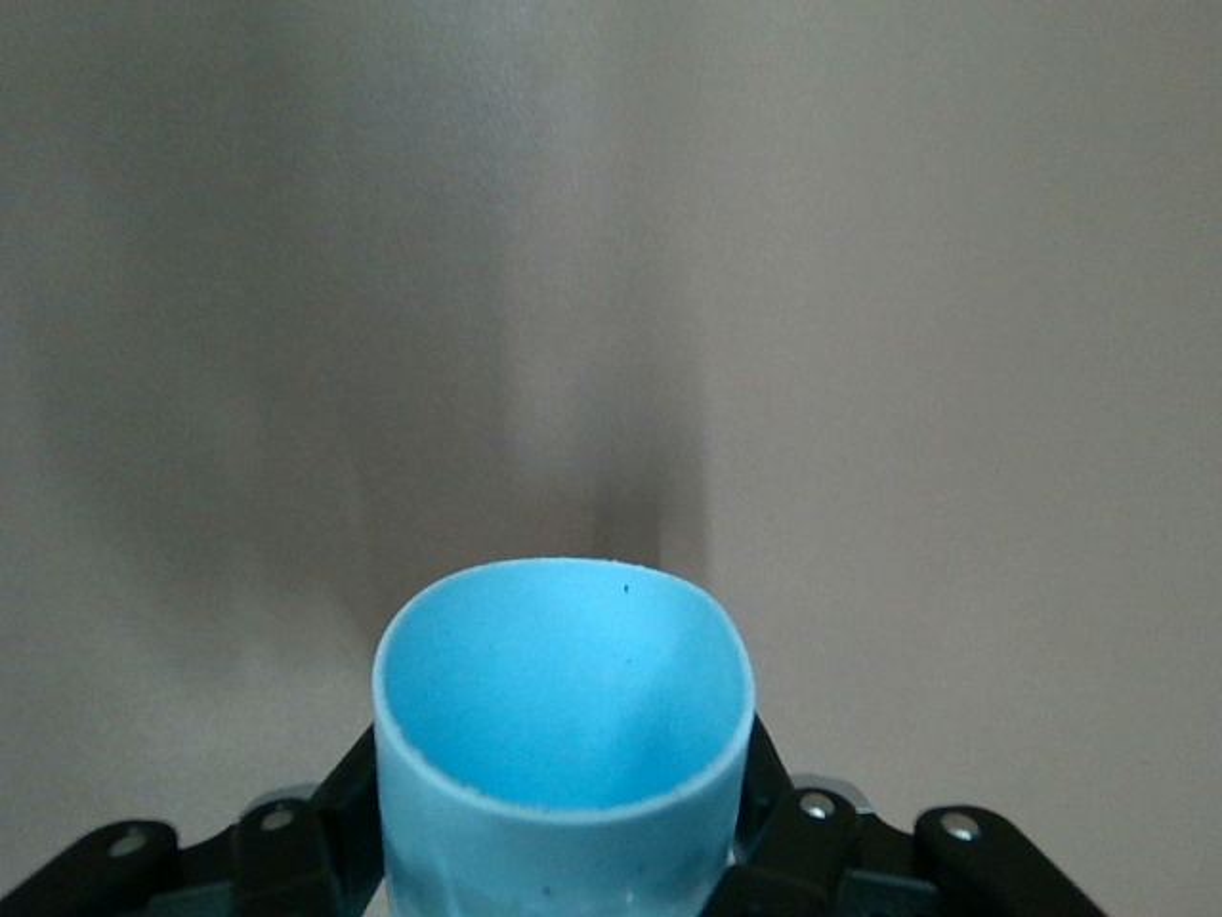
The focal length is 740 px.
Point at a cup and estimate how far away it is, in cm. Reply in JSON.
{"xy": [566, 698], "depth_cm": 16.7}
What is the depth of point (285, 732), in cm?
16.9
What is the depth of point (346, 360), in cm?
16.7
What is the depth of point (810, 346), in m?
0.194
